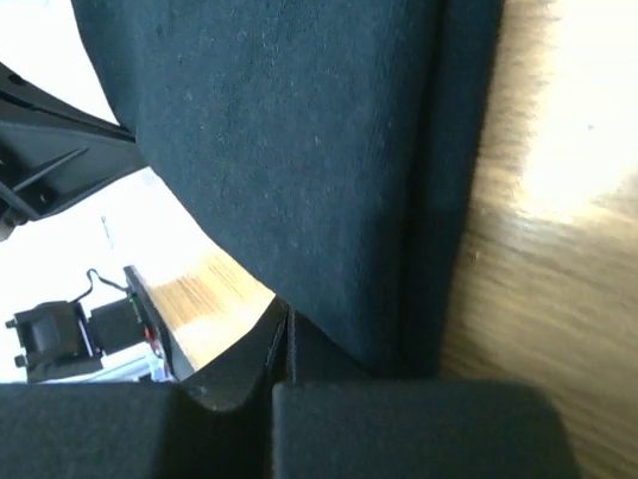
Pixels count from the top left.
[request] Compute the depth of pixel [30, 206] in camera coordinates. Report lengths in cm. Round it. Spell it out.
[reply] twenty-five centimetres
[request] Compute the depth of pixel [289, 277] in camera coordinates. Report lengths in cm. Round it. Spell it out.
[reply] eleven centimetres
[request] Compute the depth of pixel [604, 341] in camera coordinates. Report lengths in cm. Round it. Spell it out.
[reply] six centimetres
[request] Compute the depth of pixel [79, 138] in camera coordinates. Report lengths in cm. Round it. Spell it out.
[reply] twenty-four centimetres
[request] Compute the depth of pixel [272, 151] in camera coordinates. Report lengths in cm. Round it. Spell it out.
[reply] eleven centimetres
